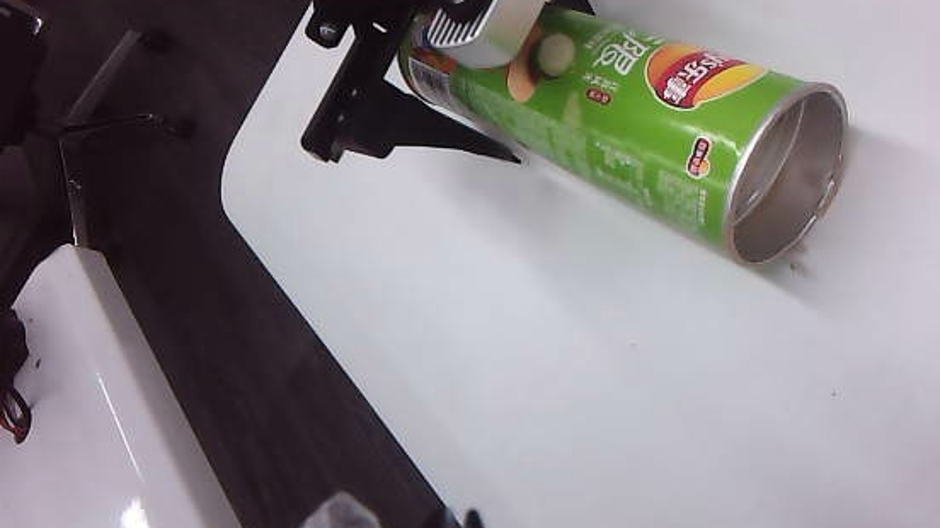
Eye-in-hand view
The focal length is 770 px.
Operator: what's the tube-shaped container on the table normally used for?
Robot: Holding potato chips
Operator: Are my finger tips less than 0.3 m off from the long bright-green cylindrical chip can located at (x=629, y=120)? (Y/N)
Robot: Y
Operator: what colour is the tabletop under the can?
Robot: The tabletop is white.
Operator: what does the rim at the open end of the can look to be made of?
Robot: Shiny metal
